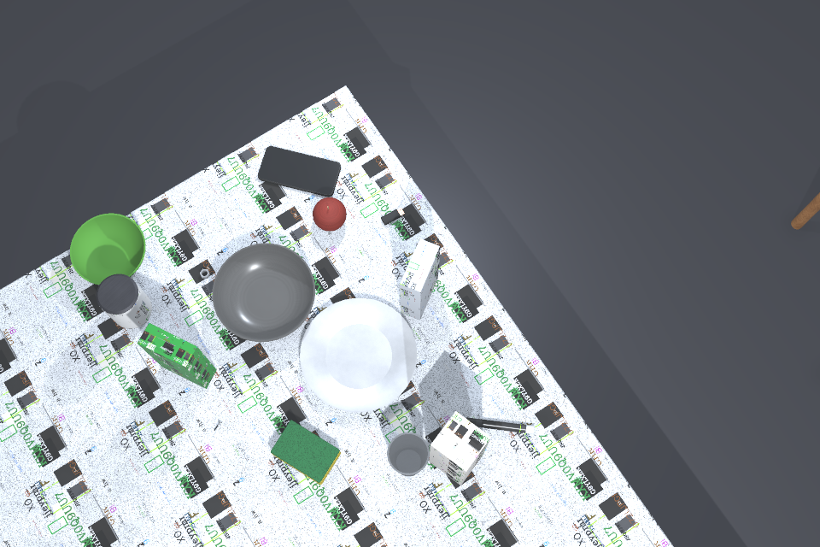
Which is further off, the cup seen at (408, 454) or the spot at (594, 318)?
Probably the spot at (594, 318).
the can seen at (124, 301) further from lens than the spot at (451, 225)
No
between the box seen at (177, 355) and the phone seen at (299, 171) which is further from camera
It would be the phone.
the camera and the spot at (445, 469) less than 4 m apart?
Yes
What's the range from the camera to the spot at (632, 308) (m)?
Approximately 2.60 m.
